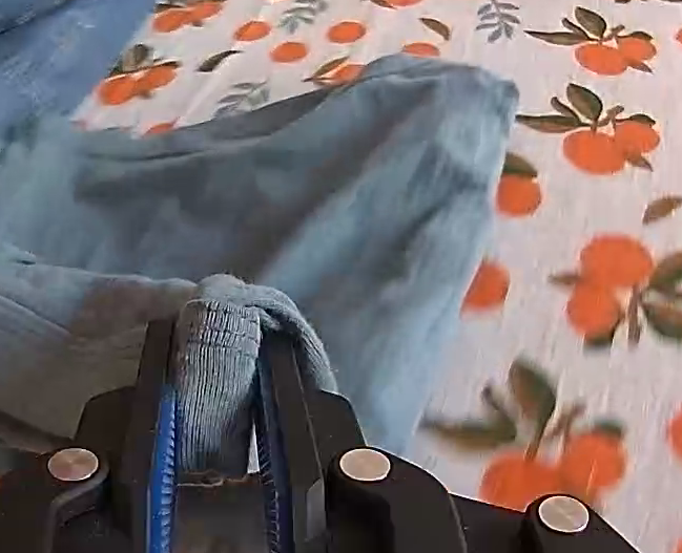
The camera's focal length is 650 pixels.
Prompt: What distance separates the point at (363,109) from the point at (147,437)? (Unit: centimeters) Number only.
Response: 17.1

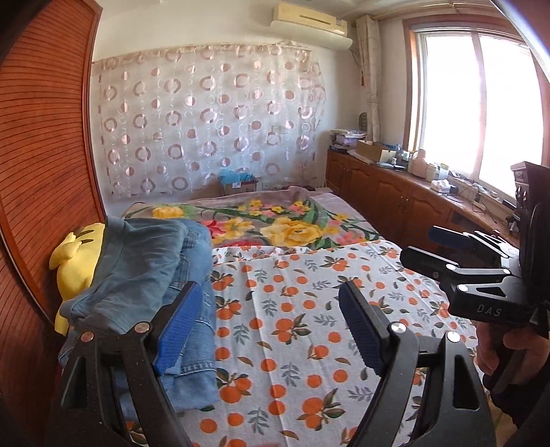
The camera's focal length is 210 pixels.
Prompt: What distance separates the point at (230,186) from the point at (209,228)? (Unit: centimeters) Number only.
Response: 89.6

